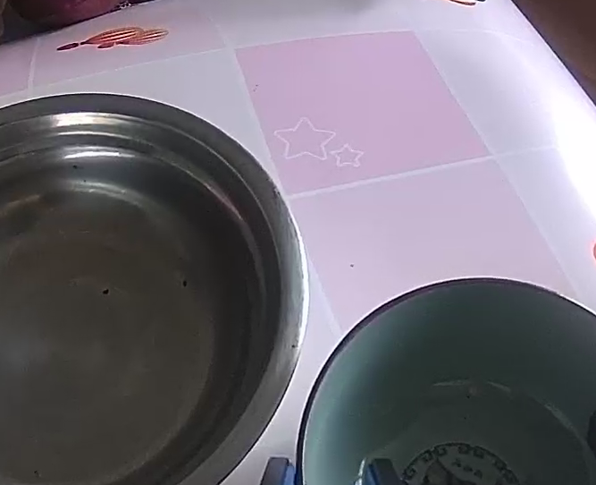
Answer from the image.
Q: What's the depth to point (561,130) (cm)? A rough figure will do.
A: 33 cm
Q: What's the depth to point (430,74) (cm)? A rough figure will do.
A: 34 cm
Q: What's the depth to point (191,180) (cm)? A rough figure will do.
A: 24 cm
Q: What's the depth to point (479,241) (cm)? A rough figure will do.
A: 28 cm
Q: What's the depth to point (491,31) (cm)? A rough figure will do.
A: 38 cm
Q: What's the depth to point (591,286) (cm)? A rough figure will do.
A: 26 cm
